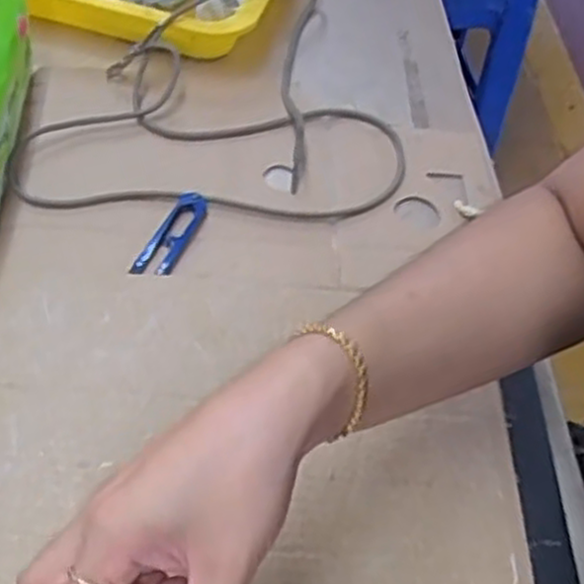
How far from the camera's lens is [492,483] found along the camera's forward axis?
0.42m

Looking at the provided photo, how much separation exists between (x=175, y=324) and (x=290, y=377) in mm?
170

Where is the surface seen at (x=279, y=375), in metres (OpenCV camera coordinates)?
(-0.006, 0.032, 0.294)

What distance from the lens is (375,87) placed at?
60.9cm

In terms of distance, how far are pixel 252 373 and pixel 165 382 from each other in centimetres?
13.8

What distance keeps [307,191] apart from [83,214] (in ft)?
0.50

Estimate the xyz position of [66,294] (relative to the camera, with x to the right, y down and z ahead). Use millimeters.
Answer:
(-137, 2, 453)

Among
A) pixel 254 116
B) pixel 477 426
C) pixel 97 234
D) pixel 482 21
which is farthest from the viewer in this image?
pixel 482 21

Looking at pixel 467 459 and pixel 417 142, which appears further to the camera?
pixel 417 142

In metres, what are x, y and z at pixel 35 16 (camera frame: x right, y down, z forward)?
(-0.207, -0.221, 0.602)

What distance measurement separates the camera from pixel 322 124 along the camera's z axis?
1.892 feet

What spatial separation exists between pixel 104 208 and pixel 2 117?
0.09 meters

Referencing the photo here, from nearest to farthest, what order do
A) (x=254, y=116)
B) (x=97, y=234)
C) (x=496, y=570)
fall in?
(x=496, y=570)
(x=97, y=234)
(x=254, y=116)

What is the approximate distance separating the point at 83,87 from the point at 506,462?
0.39m

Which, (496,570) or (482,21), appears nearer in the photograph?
(496,570)

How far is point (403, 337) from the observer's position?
333 mm

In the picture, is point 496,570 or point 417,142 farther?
point 417,142

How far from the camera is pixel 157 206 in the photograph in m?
0.51

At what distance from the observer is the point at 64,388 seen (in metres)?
0.41

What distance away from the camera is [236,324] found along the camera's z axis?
45.5 centimetres

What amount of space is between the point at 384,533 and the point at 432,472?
4.3cm

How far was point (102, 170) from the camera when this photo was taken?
20.66 inches

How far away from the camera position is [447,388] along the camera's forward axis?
358mm
